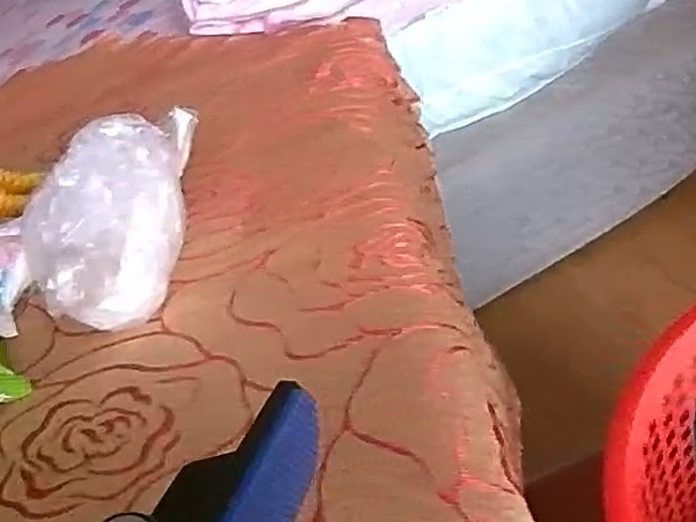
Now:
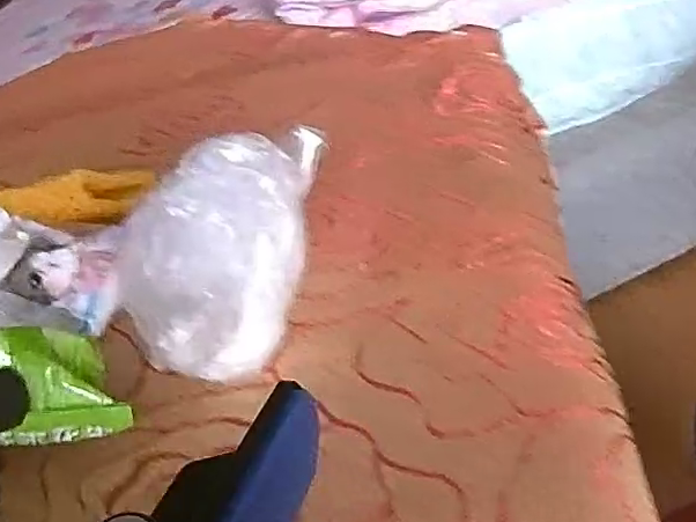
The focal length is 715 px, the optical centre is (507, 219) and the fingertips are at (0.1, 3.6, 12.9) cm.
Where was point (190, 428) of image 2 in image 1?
[91, 376]
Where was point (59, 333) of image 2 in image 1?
out of view
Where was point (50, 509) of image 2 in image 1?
out of view
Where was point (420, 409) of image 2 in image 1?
[280, 338]
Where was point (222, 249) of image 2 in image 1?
[102, 210]
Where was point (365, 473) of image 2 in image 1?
[233, 396]
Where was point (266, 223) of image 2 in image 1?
[142, 188]
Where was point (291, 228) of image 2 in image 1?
[167, 193]
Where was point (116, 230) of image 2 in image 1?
[23, 216]
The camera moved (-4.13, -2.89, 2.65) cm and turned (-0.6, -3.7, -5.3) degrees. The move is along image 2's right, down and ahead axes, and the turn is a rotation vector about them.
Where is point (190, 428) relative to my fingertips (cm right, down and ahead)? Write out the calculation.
In image 1: (91, 376)
Lens distortion: large, but it has little effect on this depth
Corrected for the turn = (91, 376) rotated by (0.6, 3.7, 5.3) degrees = (140, 327)
Disparity in y = 327 − 428 = -101 px
Pixels from centre = 327 − 219 = 108 px
Depth = (focal length × move down − pixels from centre × move ahead) ÷ disparity = (715 × (-2.89) − 108 × 2.65) ÷ (-101) = (-2066.35 − 286.2) ÷ (-101) = -2352.55 ÷ (-101) = 23.3 cm
Right of the camera ≈ -11.6 cm
Down from the camera ≈ 7.6 cm
From the fingertips = (right, down, depth) − fingertips = (-11.6, 7.6, 23.3) − (0.1, 3.6, 12.9) = (-11.7, 4.0, 10.4) cm
Would the fingertips close on that exact spot? no
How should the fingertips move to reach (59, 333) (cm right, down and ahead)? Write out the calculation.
In image 1: out of view, so can't triangulate
Depth ≈ 21.3 cm
Right of the camera ≈ -15.7 cm
Down from the camera ≈ 4.0 cm
From the fingertips = (right, down, depth) − fingertips = (-15.7, 4.0, 21.3) − (0.1, 3.6, 12.9) = (-15.8, 0.4, 8.4) cm
Would the fingertips close on that exact spot? no
